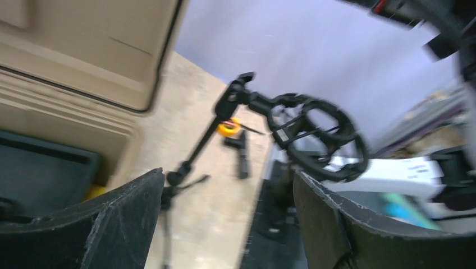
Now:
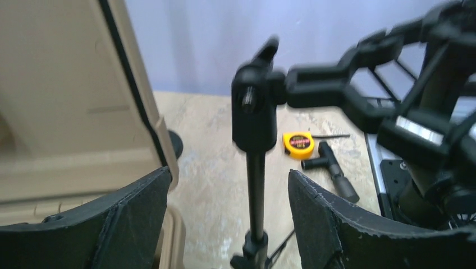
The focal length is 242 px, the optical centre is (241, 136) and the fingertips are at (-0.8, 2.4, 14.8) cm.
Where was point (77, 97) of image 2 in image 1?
[110, 26]
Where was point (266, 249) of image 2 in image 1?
[191, 175]
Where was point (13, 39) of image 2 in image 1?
out of view
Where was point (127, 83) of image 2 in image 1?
[164, 41]
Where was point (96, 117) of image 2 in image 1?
[115, 44]
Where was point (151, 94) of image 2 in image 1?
[170, 55]
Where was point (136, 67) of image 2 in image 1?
[175, 33]
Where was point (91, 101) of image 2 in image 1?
[119, 33]
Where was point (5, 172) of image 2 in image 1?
[5, 42]
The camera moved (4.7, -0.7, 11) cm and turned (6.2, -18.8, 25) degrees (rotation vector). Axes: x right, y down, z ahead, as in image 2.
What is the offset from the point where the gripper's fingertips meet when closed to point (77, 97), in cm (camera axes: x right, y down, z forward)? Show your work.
Match in image 1: (110, 26)
Lens distortion: small
Without the rotation = (110, 26) rotated by (-6.2, 18.8, -25) degrees = (178, 107)
Shift in x = 178 - 77 = 101 px
Pixels from centre = 178 - 241 = -63 px
Depth = (focal length × move right - pixels from centre × move ahead) / shift = (242 × 4.7 - (-63) × 11) / 101 = (1137.4 - (-693)) / 101 = 1830.4 / 101 = 18.1 cm
Right of the camera = (x - centre x) × depth / focal length = (77 - 241) × 18.1 / 242 = -12.3 cm
Down from the camera = (y - centre y) × depth / focal length = (97 - 136) × 18.1 / 242 = -2.9 cm
From the fingertips = (right, down, depth) - fingertips = (-12.3, -2.9, 18.1) - (-0.8, 2.4, 14.8) = (-11.5, -5.3, 3.3) cm
Would closing now pinch that exact spot? no
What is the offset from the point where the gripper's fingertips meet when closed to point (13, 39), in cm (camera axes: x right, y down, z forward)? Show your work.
Match in image 1: out of view, so can't triangulate
Depth by eye ≈ 15.5 cm
Right of the camera ≈ -14.8 cm
Down from the camera ≈ -6.3 cm
From the fingertips = (right, down, depth) - fingertips = (-14.8, -6.3, 15.5) - (-0.8, 2.4, 14.8) = (-14.0, -8.7, 0.7) cm
Would closing now pinch that exact spot? no
